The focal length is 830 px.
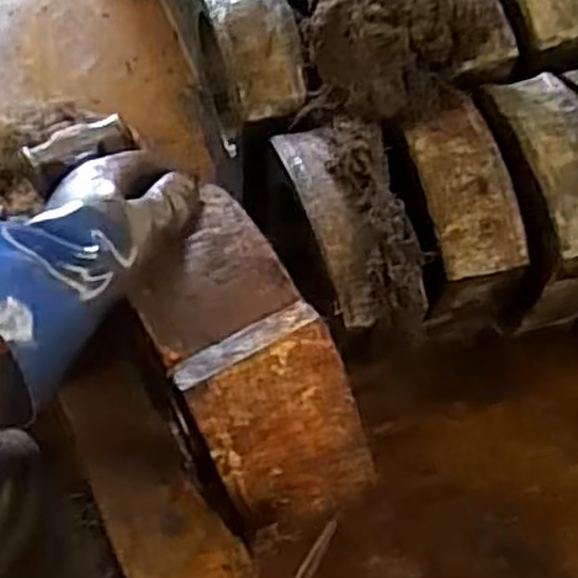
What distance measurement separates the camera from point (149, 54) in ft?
2.60

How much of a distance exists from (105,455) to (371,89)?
1.124ft

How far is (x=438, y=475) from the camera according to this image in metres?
0.65

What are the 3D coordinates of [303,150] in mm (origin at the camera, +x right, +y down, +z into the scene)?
(10, -96, 569)

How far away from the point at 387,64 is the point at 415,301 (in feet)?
0.53

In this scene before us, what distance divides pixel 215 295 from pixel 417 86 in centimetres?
21.0

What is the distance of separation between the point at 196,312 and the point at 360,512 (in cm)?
25.5

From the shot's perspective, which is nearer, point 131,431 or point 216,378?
point 216,378

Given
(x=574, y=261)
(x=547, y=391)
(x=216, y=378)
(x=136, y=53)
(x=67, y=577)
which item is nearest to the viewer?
(x=216, y=378)

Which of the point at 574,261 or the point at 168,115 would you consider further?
the point at 168,115

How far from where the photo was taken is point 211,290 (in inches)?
18.71

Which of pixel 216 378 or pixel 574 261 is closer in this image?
pixel 216 378

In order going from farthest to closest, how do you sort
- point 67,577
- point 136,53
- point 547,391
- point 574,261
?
point 136,53
point 547,391
point 67,577
point 574,261

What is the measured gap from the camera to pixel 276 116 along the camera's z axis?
0.60m

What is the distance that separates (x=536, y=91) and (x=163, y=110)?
36.3 centimetres

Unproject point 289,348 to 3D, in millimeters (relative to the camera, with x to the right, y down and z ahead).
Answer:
(0, 32, 454)

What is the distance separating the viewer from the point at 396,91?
0.55m

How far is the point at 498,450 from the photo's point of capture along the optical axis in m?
0.66

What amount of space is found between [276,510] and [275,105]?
283 millimetres

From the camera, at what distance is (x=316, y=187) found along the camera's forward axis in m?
0.55

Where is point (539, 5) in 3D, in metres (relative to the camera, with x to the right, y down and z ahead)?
(0.189, -0.214, 0.617)

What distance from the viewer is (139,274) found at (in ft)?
1.53

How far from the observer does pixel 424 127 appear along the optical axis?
567 mm
